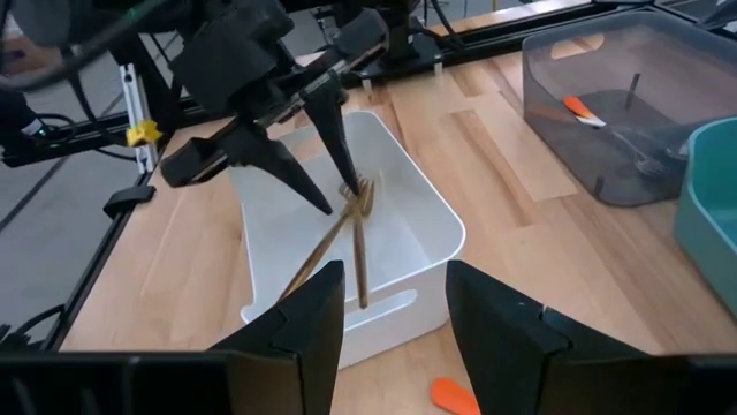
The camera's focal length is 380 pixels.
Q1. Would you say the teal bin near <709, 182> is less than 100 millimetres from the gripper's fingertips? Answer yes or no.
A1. no

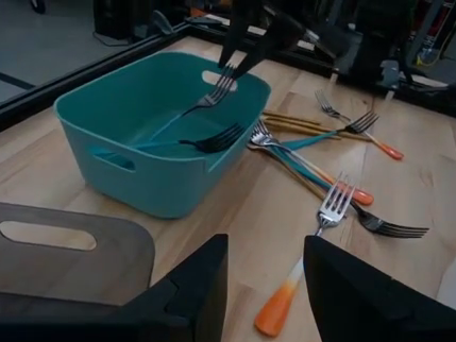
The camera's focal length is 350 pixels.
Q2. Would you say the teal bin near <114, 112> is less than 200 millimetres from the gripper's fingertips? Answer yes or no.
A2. no

